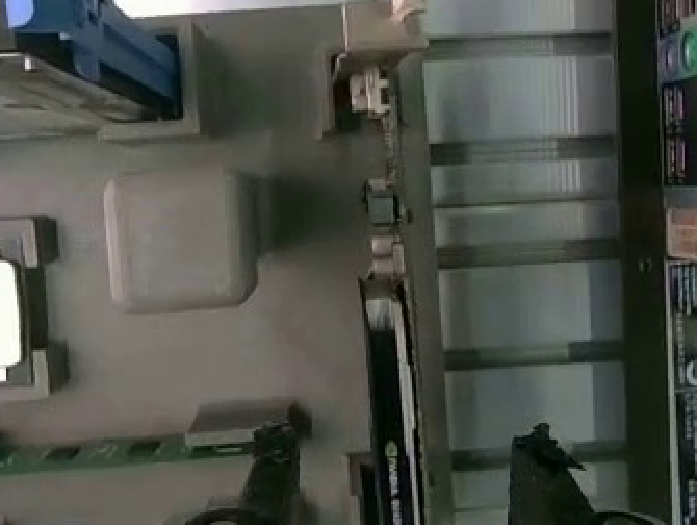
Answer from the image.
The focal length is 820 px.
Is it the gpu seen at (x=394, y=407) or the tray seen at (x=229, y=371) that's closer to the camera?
the gpu
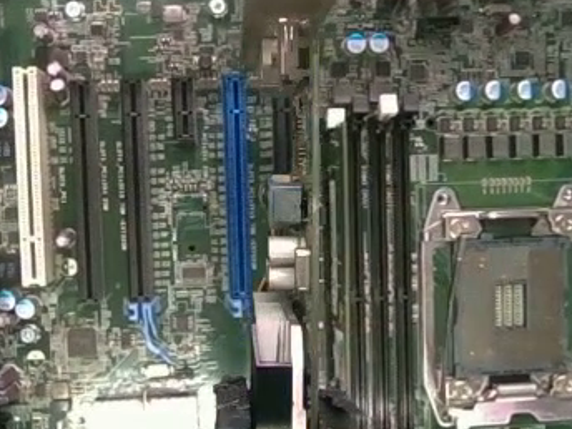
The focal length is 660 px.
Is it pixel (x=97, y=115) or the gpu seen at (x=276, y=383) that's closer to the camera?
the gpu seen at (x=276, y=383)
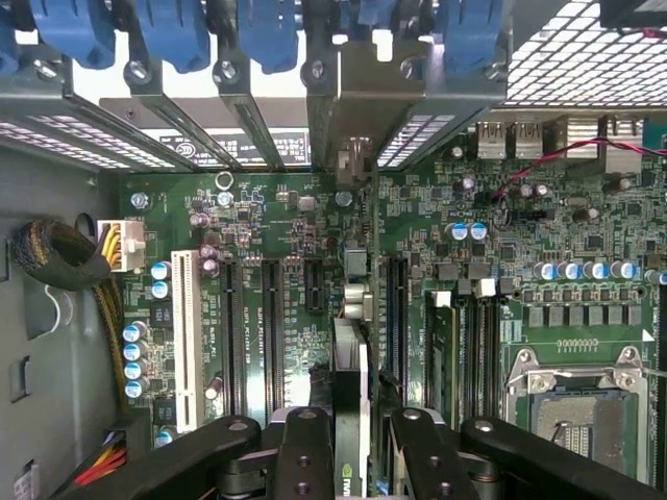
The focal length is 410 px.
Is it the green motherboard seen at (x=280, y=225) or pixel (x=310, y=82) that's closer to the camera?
pixel (x=310, y=82)
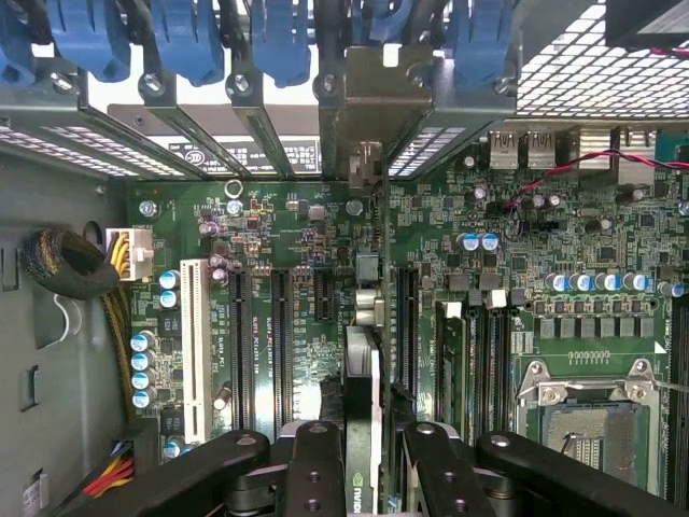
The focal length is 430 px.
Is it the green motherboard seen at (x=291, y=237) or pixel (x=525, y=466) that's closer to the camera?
pixel (x=525, y=466)
